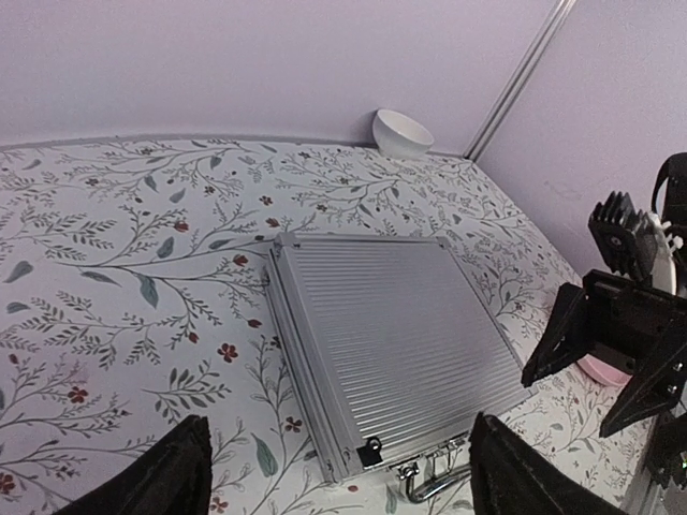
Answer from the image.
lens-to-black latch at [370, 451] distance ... 0.205 m.
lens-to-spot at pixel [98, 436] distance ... 0.193 m.
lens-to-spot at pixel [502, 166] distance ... 0.851 m.
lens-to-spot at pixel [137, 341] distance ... 0.256 m.
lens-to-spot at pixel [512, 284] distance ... 0.526 m.
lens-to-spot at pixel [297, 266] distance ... 0.296 m.
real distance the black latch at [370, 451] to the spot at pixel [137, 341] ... 0.195 m.
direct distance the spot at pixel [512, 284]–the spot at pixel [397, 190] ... 0.239 m.
